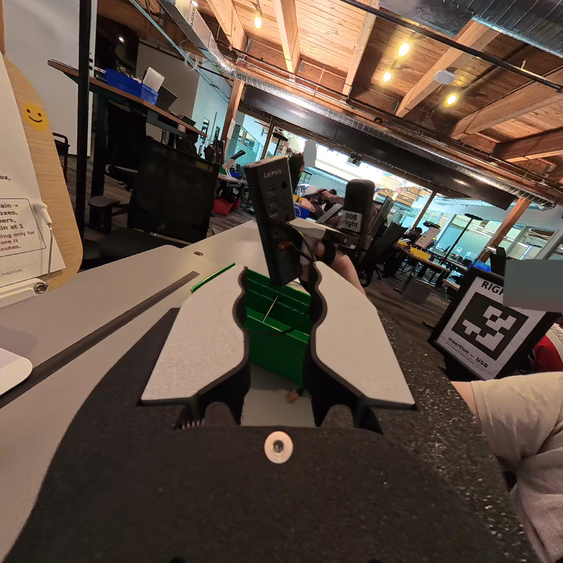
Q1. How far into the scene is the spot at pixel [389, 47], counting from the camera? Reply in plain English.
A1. The spot at pixel [389, 47] is at a depth of 365 centimeters.

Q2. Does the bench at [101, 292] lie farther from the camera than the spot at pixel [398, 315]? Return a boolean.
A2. false

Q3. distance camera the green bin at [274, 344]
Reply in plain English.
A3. The distance between the lens and the green bin at [274, 344] is 42 centimeters.

